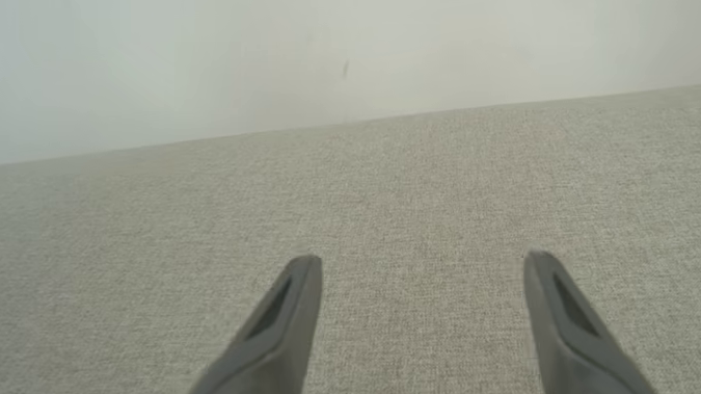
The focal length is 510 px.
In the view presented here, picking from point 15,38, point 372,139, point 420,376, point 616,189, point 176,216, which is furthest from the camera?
point 15,38

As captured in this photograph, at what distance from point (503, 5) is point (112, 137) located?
1.520ft

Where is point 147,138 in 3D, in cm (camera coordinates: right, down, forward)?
(-22.9, -6.4, 64.6)

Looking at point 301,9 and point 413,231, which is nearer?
point 413,231

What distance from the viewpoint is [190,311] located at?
0.225 m

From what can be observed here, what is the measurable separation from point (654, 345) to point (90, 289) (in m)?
0.244

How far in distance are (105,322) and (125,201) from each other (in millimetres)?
120

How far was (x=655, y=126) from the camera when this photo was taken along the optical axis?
0.292m

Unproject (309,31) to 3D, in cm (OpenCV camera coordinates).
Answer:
(-3.8, -16.6, 55.4)

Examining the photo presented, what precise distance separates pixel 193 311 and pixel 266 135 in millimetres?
210

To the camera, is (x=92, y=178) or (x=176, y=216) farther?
(x=92, y=178)

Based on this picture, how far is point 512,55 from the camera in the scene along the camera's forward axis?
518 millimetres

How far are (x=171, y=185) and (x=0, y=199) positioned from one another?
0.126 meters

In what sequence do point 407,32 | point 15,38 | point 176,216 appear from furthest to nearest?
point 15,38
point 407,32
point 176,216

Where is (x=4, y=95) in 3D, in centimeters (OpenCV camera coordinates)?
(-38.7, -11.2, 65.9)

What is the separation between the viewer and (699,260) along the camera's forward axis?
181 mm

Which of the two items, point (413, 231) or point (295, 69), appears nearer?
point (413, 231)

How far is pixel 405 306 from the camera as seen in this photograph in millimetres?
197

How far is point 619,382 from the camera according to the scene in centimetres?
6.9

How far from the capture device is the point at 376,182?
0.290 m

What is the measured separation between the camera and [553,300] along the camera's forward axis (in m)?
0.088

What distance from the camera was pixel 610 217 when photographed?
21.6cm

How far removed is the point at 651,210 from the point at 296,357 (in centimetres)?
19.2
